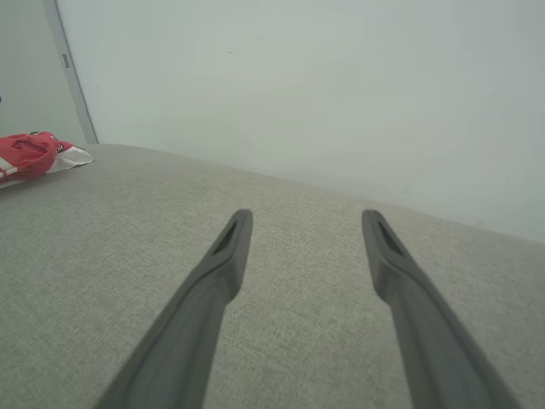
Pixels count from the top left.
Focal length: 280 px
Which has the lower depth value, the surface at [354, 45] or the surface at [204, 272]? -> The surface at [204, 272]
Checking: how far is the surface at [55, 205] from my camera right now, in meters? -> About 0.324 metres
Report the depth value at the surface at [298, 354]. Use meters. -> About 0.155 metres
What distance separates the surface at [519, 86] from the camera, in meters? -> About 0.339 metres
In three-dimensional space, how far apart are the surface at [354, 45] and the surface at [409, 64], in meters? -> About 0.095 metres
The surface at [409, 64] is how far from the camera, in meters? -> About 0.405 metres
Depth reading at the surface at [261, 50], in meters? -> About 0.531 metres
